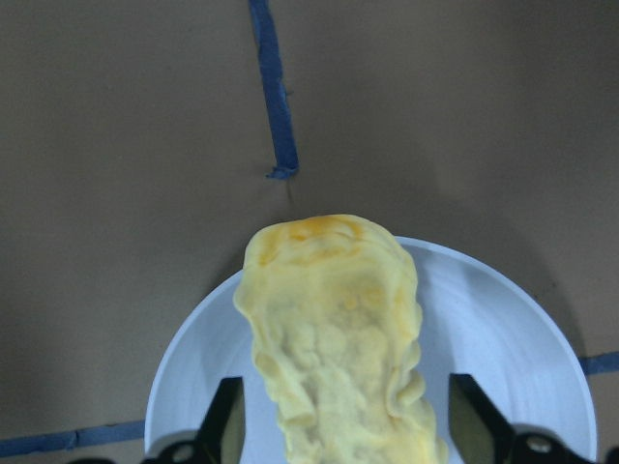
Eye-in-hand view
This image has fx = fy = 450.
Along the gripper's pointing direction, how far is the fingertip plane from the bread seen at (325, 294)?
About 0.005 meters along the axis.

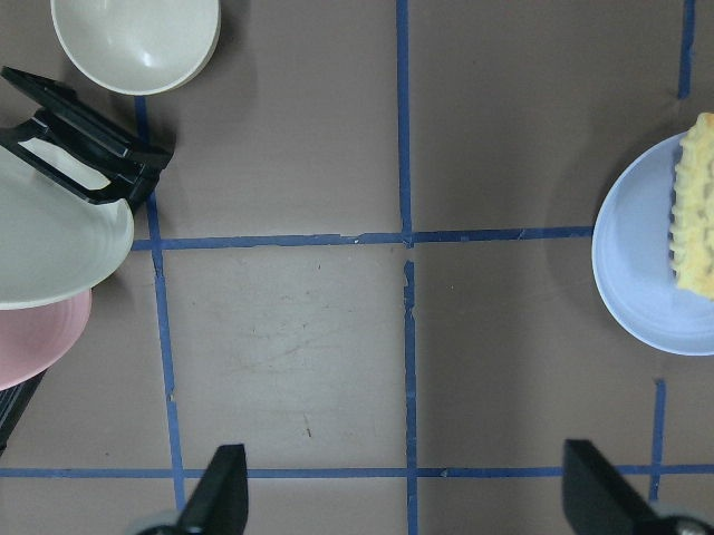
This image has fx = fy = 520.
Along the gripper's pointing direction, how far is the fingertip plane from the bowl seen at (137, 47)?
About 0.326 meters along the axis.

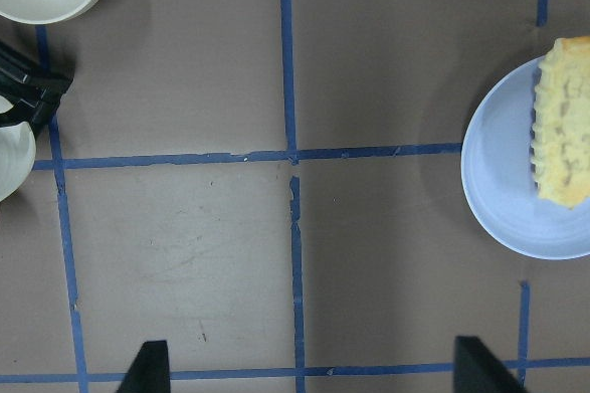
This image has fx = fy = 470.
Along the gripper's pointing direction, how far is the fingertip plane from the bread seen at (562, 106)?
About 0.282 meters along the axis.

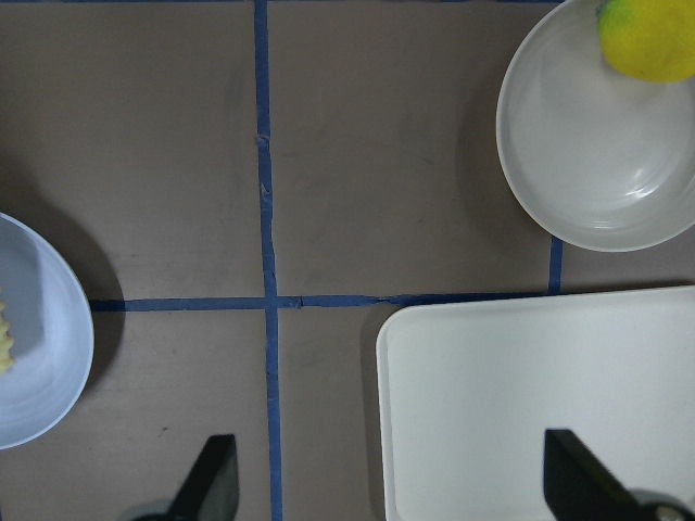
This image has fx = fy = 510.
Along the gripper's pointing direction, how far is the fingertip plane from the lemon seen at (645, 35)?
About 0.205 meters along the axis.

